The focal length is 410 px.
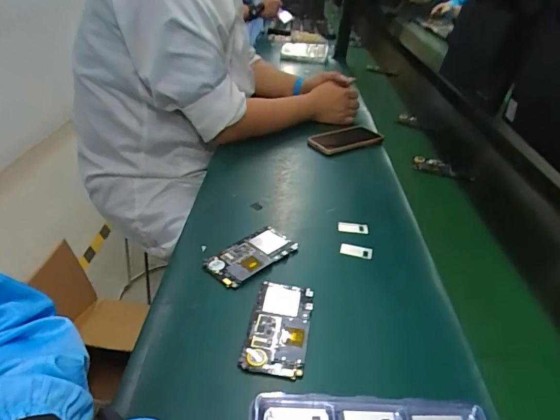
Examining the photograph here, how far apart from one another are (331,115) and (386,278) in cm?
54.5

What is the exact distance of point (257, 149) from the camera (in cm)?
83.4

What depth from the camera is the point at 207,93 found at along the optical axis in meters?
0.736

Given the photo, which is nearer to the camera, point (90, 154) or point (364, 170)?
point (364, 170)

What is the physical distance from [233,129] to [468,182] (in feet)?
1.589

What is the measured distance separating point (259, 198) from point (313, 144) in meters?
0.240

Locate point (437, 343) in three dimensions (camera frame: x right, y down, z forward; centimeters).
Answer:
(18.5, 15.7, 48.5)

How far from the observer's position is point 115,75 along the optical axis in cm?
80.3

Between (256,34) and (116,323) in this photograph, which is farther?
(256,34)

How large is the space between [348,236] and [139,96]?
0.516m

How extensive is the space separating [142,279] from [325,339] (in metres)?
1.057

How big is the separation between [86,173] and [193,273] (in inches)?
22.14

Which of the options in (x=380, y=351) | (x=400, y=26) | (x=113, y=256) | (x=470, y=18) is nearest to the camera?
(x=380, y=351)

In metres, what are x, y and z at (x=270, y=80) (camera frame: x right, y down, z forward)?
(-0.024, -0.332, 1.054)

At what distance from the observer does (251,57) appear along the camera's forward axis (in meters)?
1.091

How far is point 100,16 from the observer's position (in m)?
0.763

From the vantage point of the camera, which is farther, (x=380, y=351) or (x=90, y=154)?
(x=90, y=154)

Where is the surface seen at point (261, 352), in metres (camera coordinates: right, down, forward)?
(-0.019, 0.148, 0.426)

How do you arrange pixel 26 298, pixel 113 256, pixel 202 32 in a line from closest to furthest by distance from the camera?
pixel 26 298 → pixel 202 32 → pixel 113 256

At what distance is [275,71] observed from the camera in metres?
1.017

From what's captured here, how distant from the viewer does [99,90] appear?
0.841 m

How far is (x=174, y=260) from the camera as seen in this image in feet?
1.789

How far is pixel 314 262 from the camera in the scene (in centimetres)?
58.3
